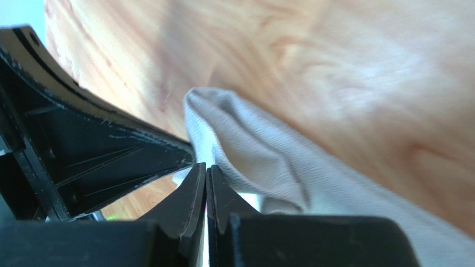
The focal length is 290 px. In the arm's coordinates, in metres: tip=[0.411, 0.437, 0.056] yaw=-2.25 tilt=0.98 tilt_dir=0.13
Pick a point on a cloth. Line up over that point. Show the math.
Cloth: pixel (277, 167)
Going straight down, the gripper lands at: (229, 159)
Error right in the picture ≈ 0.026 m
Error up in the picture ≈ 0.001 m
Picture right, in the arm's axes = (cos(yaw), sin(yaw)) = (cos(-2.25), sin(-2.25)) = (-0.628, -0.778)
Picture up, in the arm's axes = (-sin(yaw), cos(yaw)) = (0.778, -0.628)
Move = error right × picture right + error up × picture up = 0.026 × (-0.628, -0.778) + 0.001 × (0.778, -0.628) = (-0.016, -0.021) m
Goal = tip + move = (0.411, 0.437) + (-0.016, -0.021) = (0.395, 0.416) m
Length of the move = √((-0.016)² + (-0.021)²) = 0.026 m
Lined up already (within 0.02 m)? 0.026 ≥ 0.02, so no
